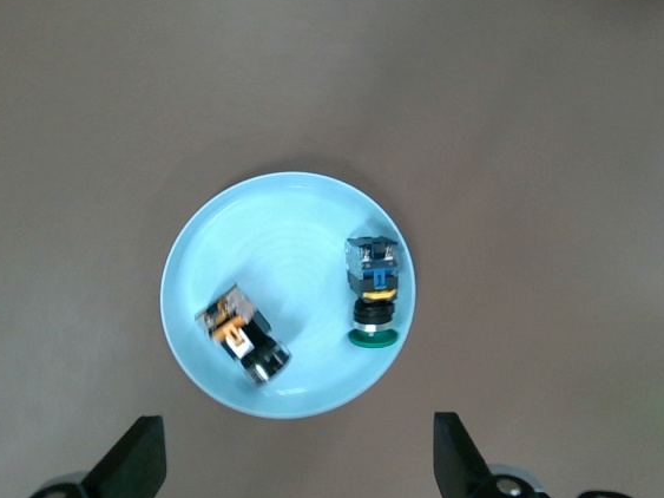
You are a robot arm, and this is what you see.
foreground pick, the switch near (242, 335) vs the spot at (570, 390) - the switch near (242, 335)
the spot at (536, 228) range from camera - 37 centimeters
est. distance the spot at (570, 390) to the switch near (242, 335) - 30 centimeters
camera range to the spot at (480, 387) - 39 centimeters
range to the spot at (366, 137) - 34 centimeters
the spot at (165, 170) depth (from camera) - 32 centimeters
